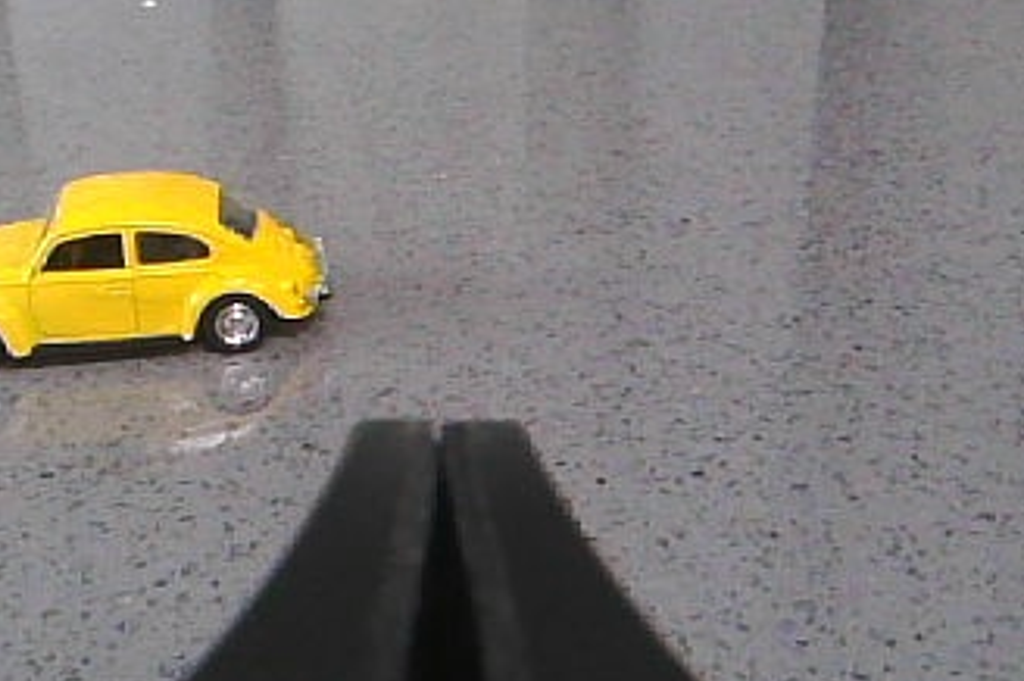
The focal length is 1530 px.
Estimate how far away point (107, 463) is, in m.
0.36
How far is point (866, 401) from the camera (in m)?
0.37
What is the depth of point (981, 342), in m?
0.40
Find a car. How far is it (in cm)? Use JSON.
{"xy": [138, 251], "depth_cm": 39.6}
